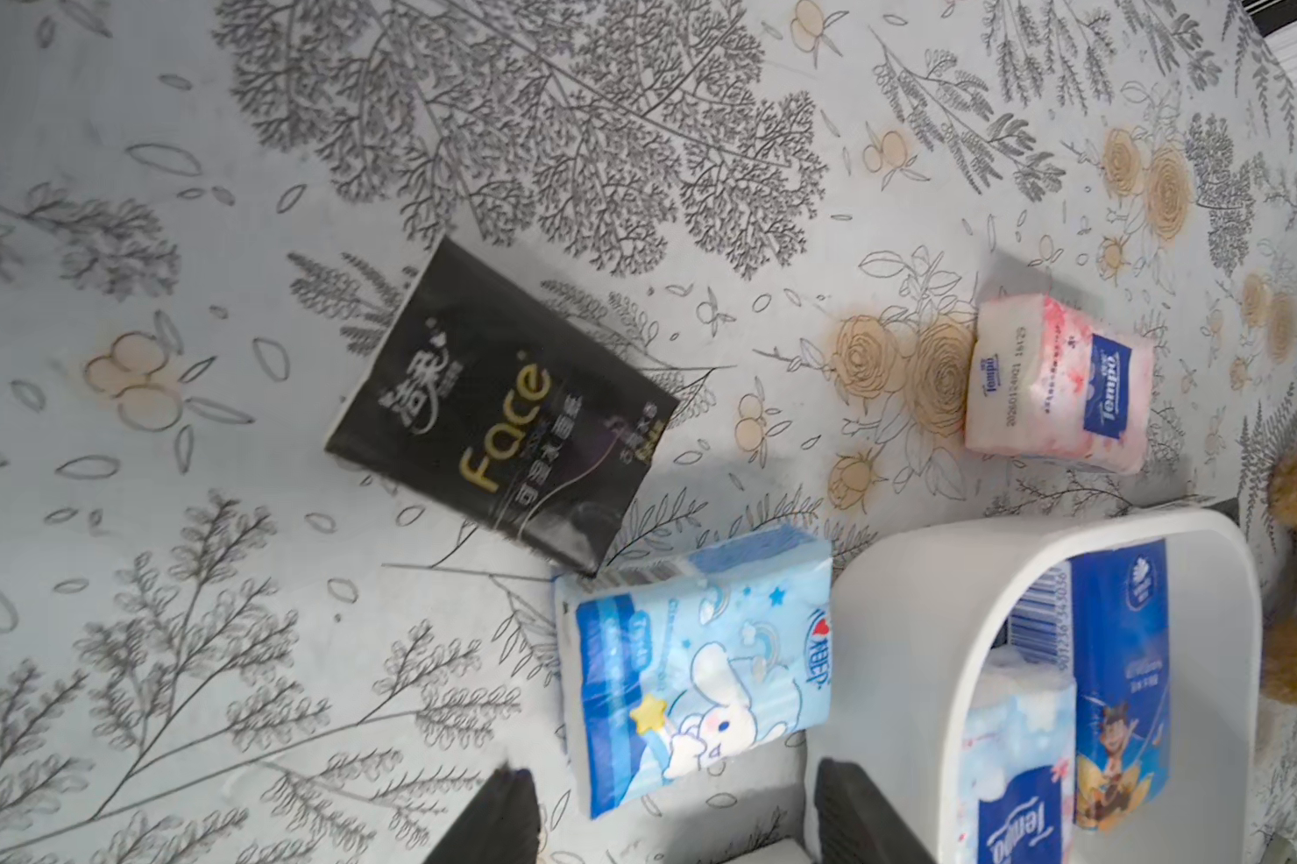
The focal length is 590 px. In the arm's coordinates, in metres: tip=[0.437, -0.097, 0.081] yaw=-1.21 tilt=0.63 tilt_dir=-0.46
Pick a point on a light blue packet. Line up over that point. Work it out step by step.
Light blue packet: pixel (688, 663)
Going straight down, the gripper lands at: (573, 682)
Offset right in the image ≈ 0.027 m
Offset up in the image ≈ 0.001 m
Image right, in the arm's axes = (cos(yaw), sin(yaw)) = (cos(-1.21), sin(-1.21)) = (0.353, -0.936)
Image up, in the arm's axes = (-sin(yaw), cos(yaw)) = (0.936, 0.353)
Move = offset right * image right + offset up * image up = 0.027 * (0.353, -0.936) + 0.001 * (0.936, 0.353) = (0.010, -0.025) m
New position = tip + move = (0.437, -0.097) + (0.010, -0.025) = (0.447, -0.122) m
Distance to move = sqrt(0.010^2 + (-0.025)^2) = 0.027 m
Lined up before moving (within 0.02 m)? 0.027 >= 0.02, so no
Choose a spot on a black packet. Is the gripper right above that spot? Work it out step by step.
Black packet: pixel (497, 409)
Going straight down, the gripper lands at: (573, 682)
Offset right in the image ≈ -0.017 m
Offset up in the image ≈ 0.058 m
Image right, in the arm's axes = (cos(yaw), sin(yaw)) = (cos(-1.21), sin(-1.21)) = (0.353, -0.936)
Image up, in the arm's axes = (-sin(yaw), cos(yaw)) = (0.936, 0.353)
Move = offset right * image right + offset up * image up = -0.017 * (0.353, -0.936) + 0.058 * (0.936, 0.353) = (0.048, 0.036) m
New position = tip + move = (0.437, -0.097) + (0.048, 0.036) = (0.485, -0.061) m
Distance to move = sqrt(0.048^2 + 0.036^2) = 0.060 m
Lined up (within 0.02 m)? 0.060 >= 0.02, so no
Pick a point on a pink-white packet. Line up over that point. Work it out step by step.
Pink-white packet: pixel (1053, 390)
Going straight down, the gripper lands at: (573, 682)
Offset right in the image ≈ 0.168 m
Offset up in the image ≈ 0.064 m
Image right, in the arm's axes = (cos(yaw), sin(yaw)) = (cos(-1.21), sin(-1.21)) = (0.353, -0.936)
Image up, in the arm's axes = (-sin(yaw), cos(yaw)) = (0.936, 0.353)
Move = offset right * image right + offset up * image up = 0.168 * (0.353, -0.936) + 0.064 * (0.936, 0.353) = (0.119, -0.135) m
New position = tip + move = (0.437, -0.097) + (0.119, -0.135) = (0.556, -0.232) m
Distance to move = sqrt(0.119^2 + (-0.135)^2) = 0.180 m
Lined up before moving (within 0.02 m)? 0.180 >= 0.02, so no
